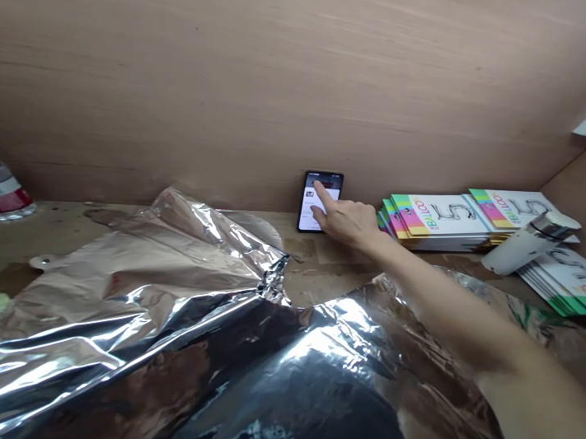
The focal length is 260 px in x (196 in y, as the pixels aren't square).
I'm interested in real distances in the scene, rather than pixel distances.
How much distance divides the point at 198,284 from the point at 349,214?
0.26 m

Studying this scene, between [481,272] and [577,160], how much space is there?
16.00 inches

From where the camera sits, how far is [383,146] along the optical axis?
457 mm

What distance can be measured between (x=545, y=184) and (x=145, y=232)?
2.910ft

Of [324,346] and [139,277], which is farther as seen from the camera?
[139,277]

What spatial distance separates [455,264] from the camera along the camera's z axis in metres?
0.51

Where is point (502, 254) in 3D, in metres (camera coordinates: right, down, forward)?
(0.432, 0.098, 0.481)

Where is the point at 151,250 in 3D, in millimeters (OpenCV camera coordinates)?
(-220, 63, 457)

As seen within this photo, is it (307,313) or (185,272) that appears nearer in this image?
(307,313)

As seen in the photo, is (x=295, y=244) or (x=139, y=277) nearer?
(x=139, y=277)

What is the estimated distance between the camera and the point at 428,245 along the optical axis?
0.51m

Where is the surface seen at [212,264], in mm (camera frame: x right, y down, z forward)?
(-123, 94, 444)

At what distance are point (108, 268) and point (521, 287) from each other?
72.6 centimetres

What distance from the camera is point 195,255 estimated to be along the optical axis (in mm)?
455

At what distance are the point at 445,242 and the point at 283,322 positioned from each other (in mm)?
377

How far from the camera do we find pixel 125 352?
0.34 metres

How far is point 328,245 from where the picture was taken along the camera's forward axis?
52.2 cm

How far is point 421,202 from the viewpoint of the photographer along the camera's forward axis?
0.52 meters

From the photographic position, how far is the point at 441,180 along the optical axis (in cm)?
55.7

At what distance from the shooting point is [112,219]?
512 millimetres

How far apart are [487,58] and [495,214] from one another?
37.0 cm
